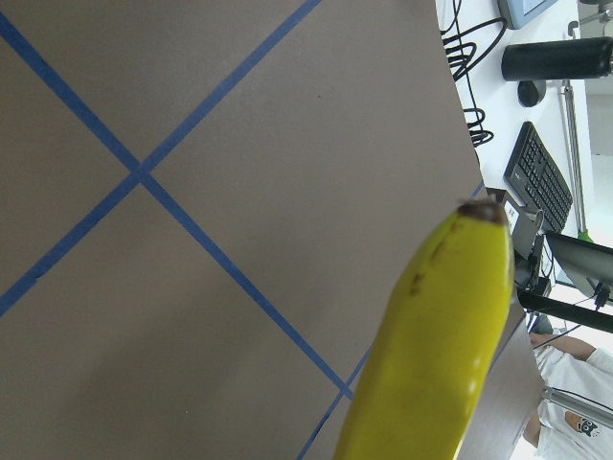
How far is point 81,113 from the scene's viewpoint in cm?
30.7

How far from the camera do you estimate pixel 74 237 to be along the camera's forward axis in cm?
32.1

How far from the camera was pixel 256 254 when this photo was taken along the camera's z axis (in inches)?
17.18

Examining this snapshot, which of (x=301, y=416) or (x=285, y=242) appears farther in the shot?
(x=301, y=416)

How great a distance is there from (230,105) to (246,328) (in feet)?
0.707

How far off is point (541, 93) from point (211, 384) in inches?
36.29

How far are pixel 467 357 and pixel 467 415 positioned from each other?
0.019m

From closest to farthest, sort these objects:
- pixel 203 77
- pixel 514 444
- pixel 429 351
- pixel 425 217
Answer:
pixel 429 351 → pixel 203 77 → pixel 425 217 → pixel 514 444

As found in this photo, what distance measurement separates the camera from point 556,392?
3.896ft

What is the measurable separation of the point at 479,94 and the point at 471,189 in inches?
10.20

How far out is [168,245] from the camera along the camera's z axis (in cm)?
37.1

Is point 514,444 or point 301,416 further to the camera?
point 514,444

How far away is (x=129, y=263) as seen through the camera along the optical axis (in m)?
0.352

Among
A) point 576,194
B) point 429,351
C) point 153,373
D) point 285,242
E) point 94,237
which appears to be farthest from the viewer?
point 576,194

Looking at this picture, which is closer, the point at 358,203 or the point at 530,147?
the point at 358,203

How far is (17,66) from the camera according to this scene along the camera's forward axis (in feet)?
0.909

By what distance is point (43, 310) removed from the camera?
12.48 inches

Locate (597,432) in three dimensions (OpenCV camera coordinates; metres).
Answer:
(1.145, 0.791, 1.738)

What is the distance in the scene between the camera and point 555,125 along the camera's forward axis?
112.2cm

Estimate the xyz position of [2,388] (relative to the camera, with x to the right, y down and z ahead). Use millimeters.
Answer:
(-213, 110, 309)

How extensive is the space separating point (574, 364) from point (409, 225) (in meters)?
1.802

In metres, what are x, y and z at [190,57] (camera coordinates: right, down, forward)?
(-0.092, -0.138, 0.350)

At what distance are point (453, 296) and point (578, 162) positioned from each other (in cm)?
135.5
